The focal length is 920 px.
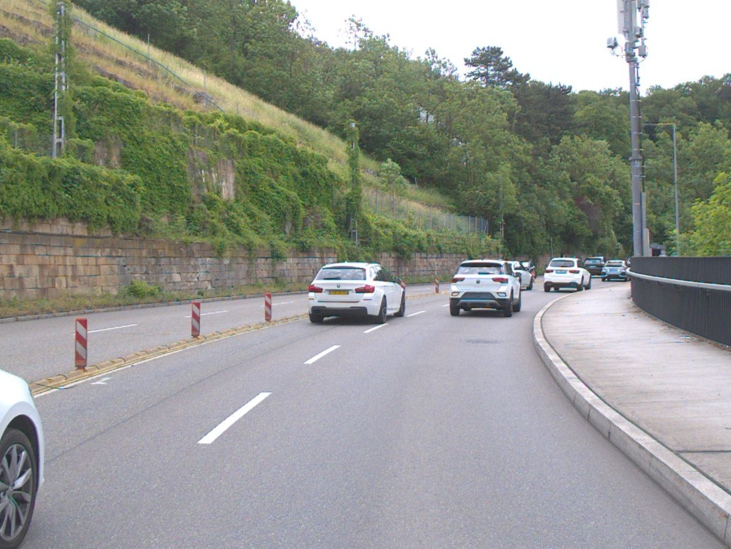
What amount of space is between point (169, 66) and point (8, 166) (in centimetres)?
3358

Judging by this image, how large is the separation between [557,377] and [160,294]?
68.3 feet

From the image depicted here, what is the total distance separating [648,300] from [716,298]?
24.7 ft

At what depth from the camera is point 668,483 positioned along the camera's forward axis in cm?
640

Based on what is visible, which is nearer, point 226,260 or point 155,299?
point 155,299

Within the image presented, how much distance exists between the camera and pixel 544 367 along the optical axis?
13557mm

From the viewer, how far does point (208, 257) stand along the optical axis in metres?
35.9

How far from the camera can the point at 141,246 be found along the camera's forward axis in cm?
3086

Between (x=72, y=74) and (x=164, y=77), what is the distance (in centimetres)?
2905

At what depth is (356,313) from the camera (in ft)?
70.1

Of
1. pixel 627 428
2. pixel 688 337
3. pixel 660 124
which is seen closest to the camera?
pixel 627 428

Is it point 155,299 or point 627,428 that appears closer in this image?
point 627,428

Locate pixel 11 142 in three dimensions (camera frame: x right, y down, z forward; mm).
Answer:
(-10175, -3616, 26460)

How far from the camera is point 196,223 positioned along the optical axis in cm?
3743

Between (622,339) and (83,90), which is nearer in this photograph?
(622,339)

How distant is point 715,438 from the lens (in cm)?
710

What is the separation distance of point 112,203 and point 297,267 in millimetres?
15284

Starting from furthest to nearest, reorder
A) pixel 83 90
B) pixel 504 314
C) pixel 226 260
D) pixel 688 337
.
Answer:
pixel 226 260
pixel 83 90
pixel 504 314
pixel 688 337

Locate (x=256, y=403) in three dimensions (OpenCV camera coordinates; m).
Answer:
(-1.17, 1.31, 9.87)

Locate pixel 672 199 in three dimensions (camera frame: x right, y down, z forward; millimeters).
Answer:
(25720, -5932, 76098)

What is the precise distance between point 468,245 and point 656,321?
53365 millimetres

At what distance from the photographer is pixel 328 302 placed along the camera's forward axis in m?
21.5

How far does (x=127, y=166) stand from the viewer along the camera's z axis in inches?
1342
